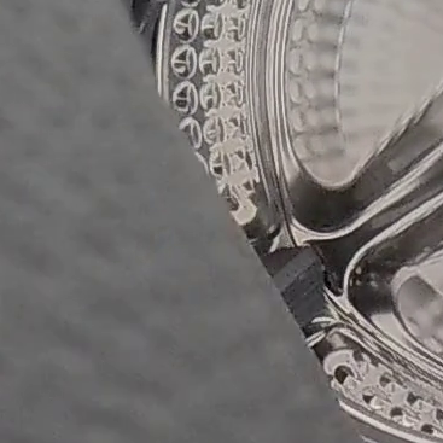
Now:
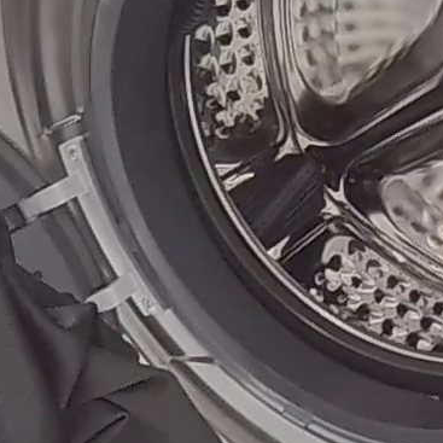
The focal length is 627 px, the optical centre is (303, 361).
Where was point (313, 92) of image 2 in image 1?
[308, 175]
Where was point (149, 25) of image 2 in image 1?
out of view
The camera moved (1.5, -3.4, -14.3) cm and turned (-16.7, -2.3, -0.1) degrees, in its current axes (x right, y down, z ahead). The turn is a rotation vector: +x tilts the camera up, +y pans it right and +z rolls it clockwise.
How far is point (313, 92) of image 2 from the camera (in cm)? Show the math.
In image 1: (308, 175)
Lens distortion: too large to triangulate
Depth ≈ 59.6 cm
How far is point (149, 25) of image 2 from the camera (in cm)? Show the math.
In image 1: out of view, so can't triangulate
Depth ≈ 31.3 cm
